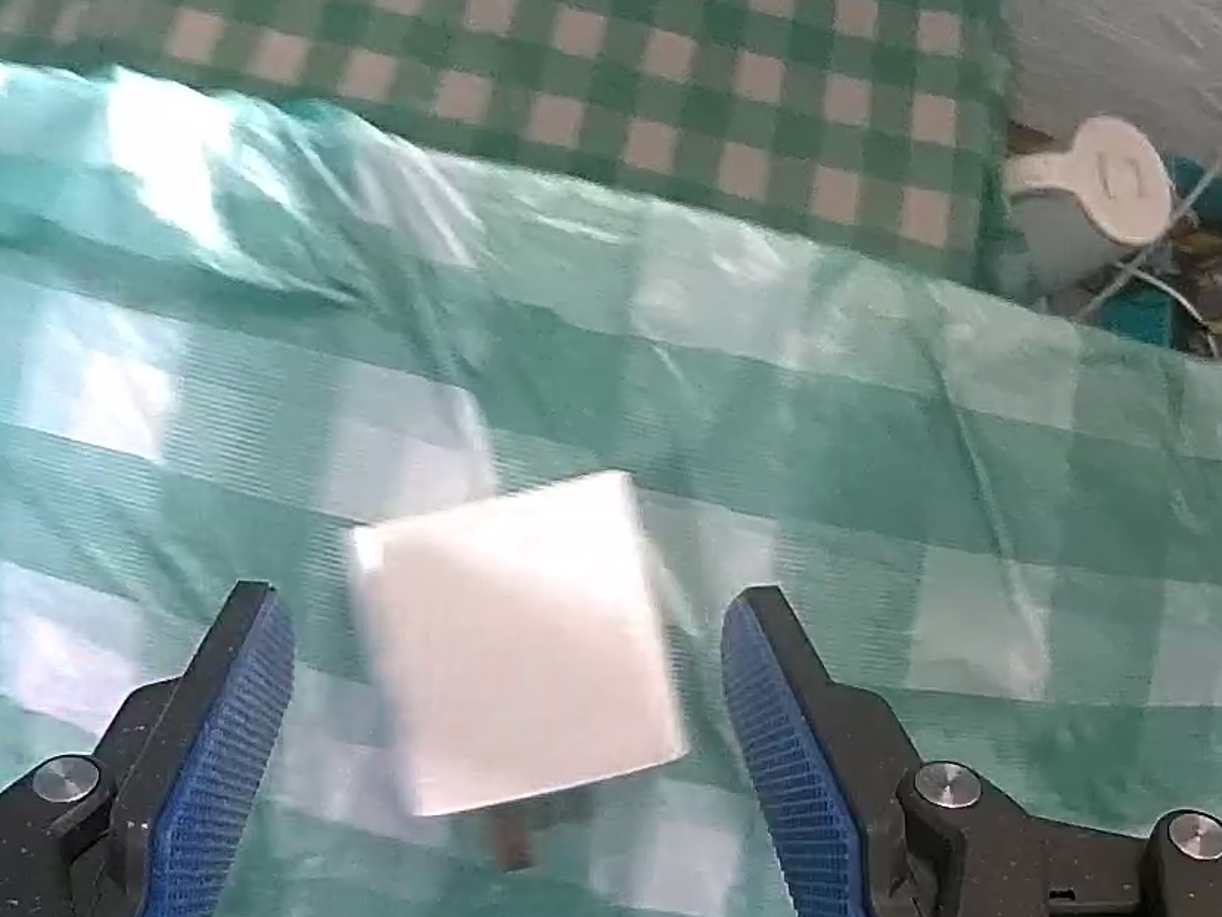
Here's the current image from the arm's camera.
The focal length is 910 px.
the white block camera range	140 mm
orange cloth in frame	no
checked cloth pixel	<839, 457>
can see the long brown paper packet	no
